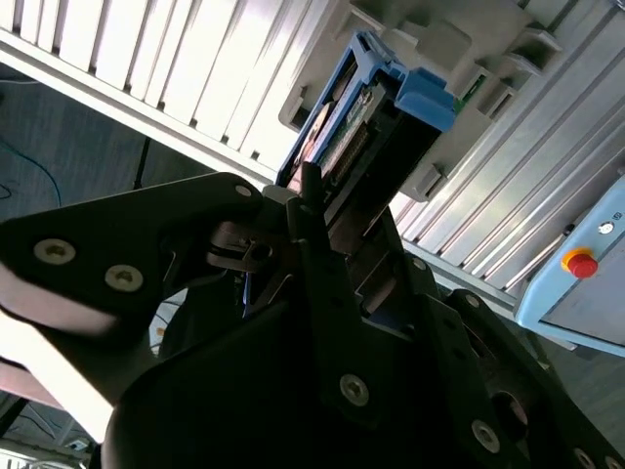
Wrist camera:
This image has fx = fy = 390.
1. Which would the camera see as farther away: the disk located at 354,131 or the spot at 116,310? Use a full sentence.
Of the two, the disk located at 354,131 and the spot at 116,310, the farther is the disk located at 354,131.
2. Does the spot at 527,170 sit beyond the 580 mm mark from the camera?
No
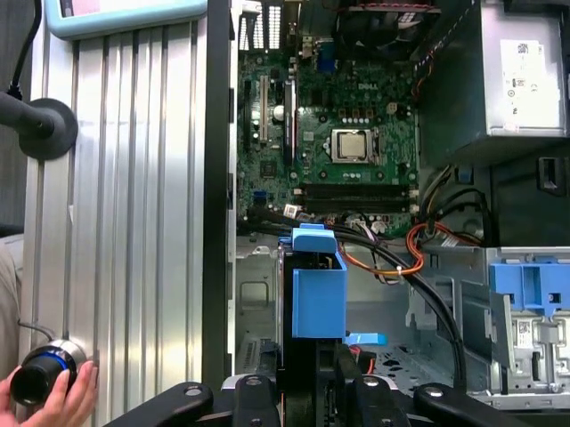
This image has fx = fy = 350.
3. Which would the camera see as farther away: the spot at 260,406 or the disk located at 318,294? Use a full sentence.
Of the two, the spot at 260,406 and the disk located at 318,294, the farther is the disk located at 318,294.
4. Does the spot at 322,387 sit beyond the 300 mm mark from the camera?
No
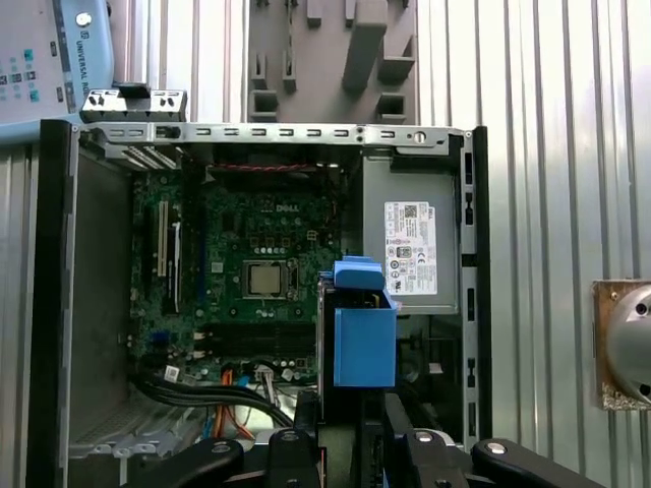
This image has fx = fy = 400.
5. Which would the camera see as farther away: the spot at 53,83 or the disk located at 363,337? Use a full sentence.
Of the two, the spot at 53,83 and the disk located at 363,337, the farther is the spot at 53,83.
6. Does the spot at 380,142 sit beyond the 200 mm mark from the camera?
Yes
